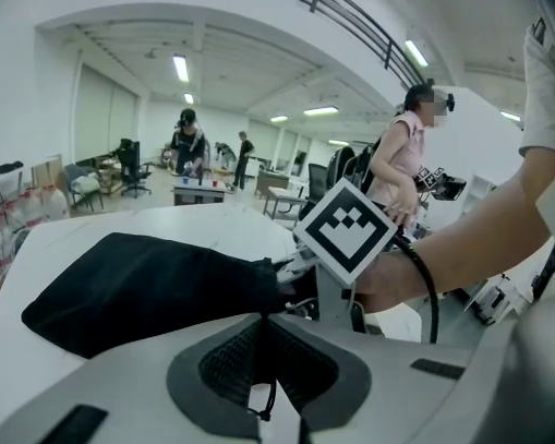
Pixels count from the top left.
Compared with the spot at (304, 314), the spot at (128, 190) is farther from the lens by 252.6 centimetres.
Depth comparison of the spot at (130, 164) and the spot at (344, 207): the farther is the spot at (130, 164).
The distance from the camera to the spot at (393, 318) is 27.8 centimetres.
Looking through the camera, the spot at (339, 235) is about 13.3 centimetres away.
